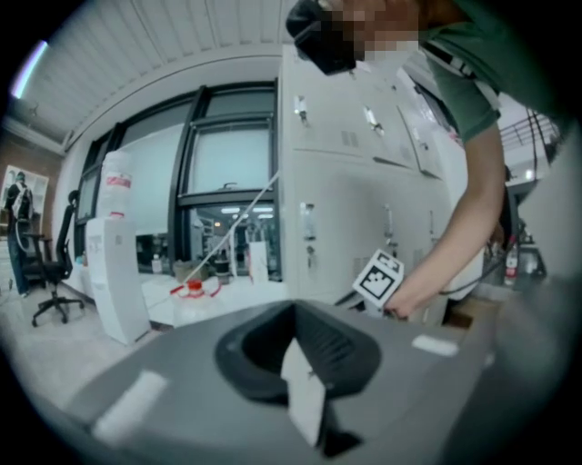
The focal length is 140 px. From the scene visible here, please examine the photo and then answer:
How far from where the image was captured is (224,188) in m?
1.072

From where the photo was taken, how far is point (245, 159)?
114.4cm

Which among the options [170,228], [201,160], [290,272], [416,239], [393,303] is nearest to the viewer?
[393,303]

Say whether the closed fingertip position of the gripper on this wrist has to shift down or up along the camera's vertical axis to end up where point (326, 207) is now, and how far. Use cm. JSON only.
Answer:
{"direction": "up", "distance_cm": 12.9}

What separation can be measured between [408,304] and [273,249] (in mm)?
1039

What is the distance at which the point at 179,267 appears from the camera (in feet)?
2.685

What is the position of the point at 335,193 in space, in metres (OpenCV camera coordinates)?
(0.130, -0.120, 0.402)

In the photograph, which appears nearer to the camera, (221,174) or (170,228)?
(170,228)

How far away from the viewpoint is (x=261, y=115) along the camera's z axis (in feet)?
3.509

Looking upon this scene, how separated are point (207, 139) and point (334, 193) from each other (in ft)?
4.815

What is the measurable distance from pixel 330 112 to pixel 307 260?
0.556 m

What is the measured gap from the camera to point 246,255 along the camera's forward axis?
1.144m

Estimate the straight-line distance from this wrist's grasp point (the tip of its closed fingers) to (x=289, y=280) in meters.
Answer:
0.281

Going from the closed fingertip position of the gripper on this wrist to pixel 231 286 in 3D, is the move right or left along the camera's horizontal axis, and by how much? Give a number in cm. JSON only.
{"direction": "left", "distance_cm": 41.5}

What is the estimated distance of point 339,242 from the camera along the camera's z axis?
1.309 feet

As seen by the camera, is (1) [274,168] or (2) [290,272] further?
(1) [274,168]

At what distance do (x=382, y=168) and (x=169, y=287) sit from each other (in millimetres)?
1380

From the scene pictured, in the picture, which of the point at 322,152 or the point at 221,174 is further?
the point at 221,174

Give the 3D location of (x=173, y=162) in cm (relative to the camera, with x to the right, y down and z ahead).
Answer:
(-120.3, -71.5, 102.9)

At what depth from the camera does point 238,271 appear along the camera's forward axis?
1.085 meters

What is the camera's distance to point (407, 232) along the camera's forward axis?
1.422ft

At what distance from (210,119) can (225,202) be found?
907 mm

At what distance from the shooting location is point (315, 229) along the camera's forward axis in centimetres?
39.1

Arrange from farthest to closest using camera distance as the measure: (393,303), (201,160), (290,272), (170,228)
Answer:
(201,160) > (170,228) > (290,272) > (393,303)

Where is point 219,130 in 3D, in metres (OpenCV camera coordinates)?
(-0.749, -1.056, 1.115)

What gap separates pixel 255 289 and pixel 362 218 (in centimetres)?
73.5

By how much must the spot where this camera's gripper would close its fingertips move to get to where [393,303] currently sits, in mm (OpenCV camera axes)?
(183, 82, 99)
